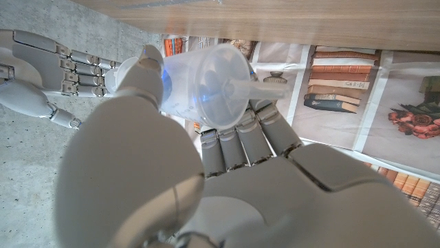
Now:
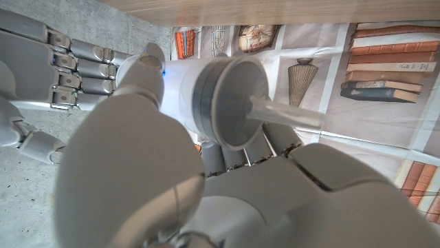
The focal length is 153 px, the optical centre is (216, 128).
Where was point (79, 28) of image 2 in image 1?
[69, 33]
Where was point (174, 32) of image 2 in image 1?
[163, 38]
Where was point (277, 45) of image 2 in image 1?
[254, 59]
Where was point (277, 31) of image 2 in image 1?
[254, 46]
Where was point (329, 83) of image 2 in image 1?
[295, 94]
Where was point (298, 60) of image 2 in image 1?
[271, 73]
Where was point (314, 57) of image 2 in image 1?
[284, 71]
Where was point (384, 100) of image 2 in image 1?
[335, 110]
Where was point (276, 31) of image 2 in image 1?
[253, 46]
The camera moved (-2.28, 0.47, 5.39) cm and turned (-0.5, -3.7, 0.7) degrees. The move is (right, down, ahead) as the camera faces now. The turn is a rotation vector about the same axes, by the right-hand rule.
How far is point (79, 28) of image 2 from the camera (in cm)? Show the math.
In image 1: (69, 33)
Lens distortion: small, but non-square pixels can throw off triangulation
Estimated depth ≈ 56.0 cm
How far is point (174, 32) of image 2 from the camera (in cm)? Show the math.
In image 1: (163, 38)
Lens distortion: small, but non-square pixels can throw off triangulation
Estimated depth ≈ 79.0 cm
